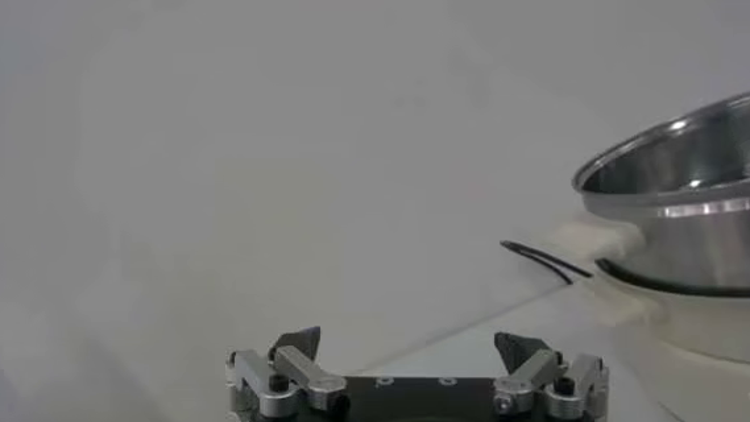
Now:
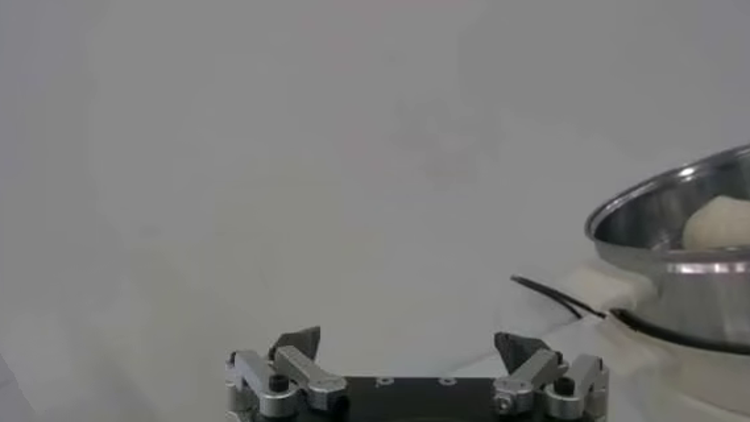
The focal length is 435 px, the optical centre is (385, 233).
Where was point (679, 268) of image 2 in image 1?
[668, 212]
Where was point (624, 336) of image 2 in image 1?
[612, 289]
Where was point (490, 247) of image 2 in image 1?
[479, 213]
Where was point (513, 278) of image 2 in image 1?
[501, 244]
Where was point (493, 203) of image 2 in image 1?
[481, 168]
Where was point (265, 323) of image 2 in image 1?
[252, 296]
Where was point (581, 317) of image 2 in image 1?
[572, 282]
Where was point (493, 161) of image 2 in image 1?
[480, 124]
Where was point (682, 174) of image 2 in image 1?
[673, 128]
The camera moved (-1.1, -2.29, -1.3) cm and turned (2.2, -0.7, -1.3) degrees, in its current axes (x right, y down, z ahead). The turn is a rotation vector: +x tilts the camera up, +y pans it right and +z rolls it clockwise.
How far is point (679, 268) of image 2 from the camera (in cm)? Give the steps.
Match in image 1: (668, 212)
Lens distortion: small
Without the rotation = (668, 212) rotated by (-2.2, 0.7, 1.3) degrees = (676, 235)
Disparity in y = 235 - 268 = -33 px
Pixels from centre = 235 - 233 = 2 px
Depth = (focal length · move down - pixels from centre · move ahead) / disparity = (435 · (-2.29) - 2 · (-1.3)) / (-33) = (-996.15 - (-2.6)) / (-33) = -993.55 / (-33) = 30.1 cm
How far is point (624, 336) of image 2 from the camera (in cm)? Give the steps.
Match in image 1: (612, 289)
Lens distortion: small
Without the rotation = (612, 289) rotated by (-2.2, 0.7, 1.3) degrees = (619, 312)
Disparity in y = 312 - 336 = -24 px
Pixels from centre = 312 - 233 = 79 px
Depth = (focal length · move down - pixels from centre · move ahead) / disparity = (435 · (-2.29) - 79 · (-1.3)) / (-24) = (-996.15 - (-102.7)) / (-24) = -893.45 / (-24) = 37.2 cm
